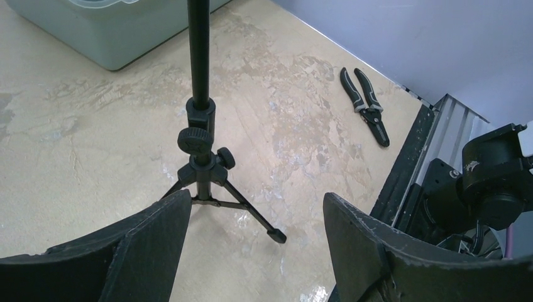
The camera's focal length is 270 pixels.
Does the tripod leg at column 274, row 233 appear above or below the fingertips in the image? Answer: In the image, the tripod leg at column 274, row 233 is below the fingertips.
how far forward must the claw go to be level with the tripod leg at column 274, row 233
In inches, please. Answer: It's 1.9 in.
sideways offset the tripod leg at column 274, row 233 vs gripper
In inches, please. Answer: Something like 0.5 in to the right.
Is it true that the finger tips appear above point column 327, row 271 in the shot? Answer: Yes.
